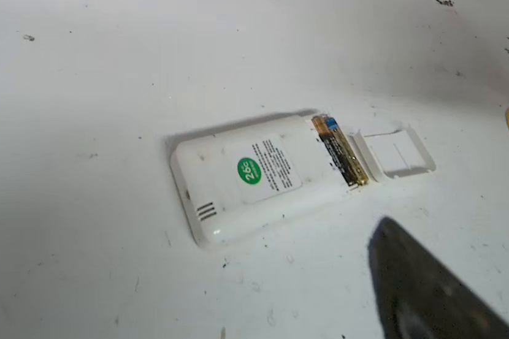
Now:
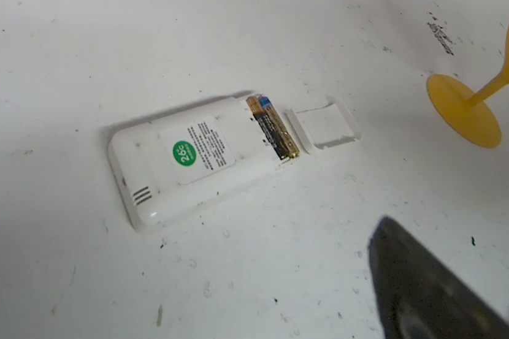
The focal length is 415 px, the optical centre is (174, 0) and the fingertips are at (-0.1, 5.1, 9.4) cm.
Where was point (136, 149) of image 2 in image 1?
[200, 162]
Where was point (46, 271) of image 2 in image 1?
[109, 279]
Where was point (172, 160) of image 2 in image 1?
[236, 177]
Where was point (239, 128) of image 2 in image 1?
[305, 149]
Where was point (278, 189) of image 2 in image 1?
[344, 217]
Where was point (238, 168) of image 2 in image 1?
[305, 191]
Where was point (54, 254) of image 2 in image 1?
[117, 262]
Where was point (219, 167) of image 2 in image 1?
[285, 188]
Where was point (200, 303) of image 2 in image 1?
[264, 331]
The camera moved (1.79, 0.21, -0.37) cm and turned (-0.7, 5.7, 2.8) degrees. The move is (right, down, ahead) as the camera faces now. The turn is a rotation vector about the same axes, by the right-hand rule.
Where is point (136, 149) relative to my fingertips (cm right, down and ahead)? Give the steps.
Same point in image 1: (200, 162)
Lens distortion: small
With the camera's turn undone = (200, 162) rotated by (0.7, -5.7, -2.8) degrees = (166, 155)
Disparity in x = 166 - 136 = 30 px
Pixels from centre = 166 - 174 = -8 px
Depth = (focal length * move right - pixels from centre * move ahead) / disparity = (415 * 1.79 - (-8) * (-0.37)) / 30 = (742.85 - 2.96) / 30 = 739.89 / 30 = 24.7 cm
Right of the camera: about -2.3 cm
Down from the camera: about 8.3 cm
Offset = (right, down, depth) - fingertips = (-2.3, 8.3, 24.7) - (-0.1, 5.1, 9.4) = (-2.2, 3.2, 15.3) cm
Is that point where the fingertips would close? no
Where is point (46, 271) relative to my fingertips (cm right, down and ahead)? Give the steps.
Same point in image 1: (109, 279)
Lens distortion: small
With the camera's turn undone = (109, 279) rotated by (0.7, -5.7, -2.8) degrees = (81, 281)
Disparity in x = 81 - 46 = 35 px
Pixels from centre = 81 - 174 = -93 px
Depth = (focal length * move right - pixels from centre * move ahead) / disparity = (415 * 1.79 - (-93) * (-0.37)) / 35 = (742.85 - 34.41) / 35 = 708.44 / 35 = 20.2 cm
Right of the camera: about -6.3 cm
Down from the camera: about 12.3 cm
Offset = (right, down, depth) - fingertips = (-6.3, 12.3, 20.2) - (-0.1, 5.1, 9.4) = (-6.2, 7.2, 10.8) cm
Is that point where the fingertips would close? no
